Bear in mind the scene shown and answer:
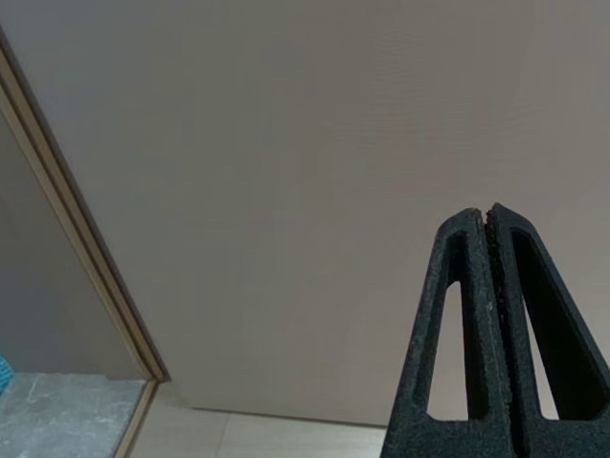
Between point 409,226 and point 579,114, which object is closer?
point 579,114

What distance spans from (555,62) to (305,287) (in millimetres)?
394

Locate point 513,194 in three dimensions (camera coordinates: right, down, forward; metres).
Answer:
(0.208, -0.035, 0.596)

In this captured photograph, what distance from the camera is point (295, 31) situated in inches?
22.00

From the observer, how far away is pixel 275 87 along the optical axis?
60.0cm

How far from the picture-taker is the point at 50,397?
1.038 m

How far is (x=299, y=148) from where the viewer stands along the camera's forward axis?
63.6 centimetres

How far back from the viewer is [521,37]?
50.1cm

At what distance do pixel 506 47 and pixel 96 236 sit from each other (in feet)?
1.774

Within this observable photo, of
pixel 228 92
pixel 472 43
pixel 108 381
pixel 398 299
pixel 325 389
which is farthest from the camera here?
pixel 108 381

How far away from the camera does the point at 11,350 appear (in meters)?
1.054

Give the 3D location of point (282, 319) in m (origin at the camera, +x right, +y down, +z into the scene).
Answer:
(-0.024, 0.116, 0.807)

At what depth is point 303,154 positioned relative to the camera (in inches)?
25.10

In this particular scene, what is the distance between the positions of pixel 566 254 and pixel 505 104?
18.8cm

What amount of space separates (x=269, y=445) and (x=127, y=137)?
48.9 cm

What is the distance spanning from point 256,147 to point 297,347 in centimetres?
30.7

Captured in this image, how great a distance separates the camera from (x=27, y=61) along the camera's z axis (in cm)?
66.2

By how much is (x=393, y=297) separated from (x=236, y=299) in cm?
20.2

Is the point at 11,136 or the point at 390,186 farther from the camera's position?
the point at 11,136

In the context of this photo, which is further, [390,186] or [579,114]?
[390,186]

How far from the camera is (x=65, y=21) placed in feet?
2.038

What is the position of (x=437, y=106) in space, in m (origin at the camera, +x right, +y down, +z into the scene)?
(0.122, -0.111, 0.563)

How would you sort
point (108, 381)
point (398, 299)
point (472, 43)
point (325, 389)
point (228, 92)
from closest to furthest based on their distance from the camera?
point (472, 43), point (228, 92), point (398, 299), point (325, 389), point (108, 381)
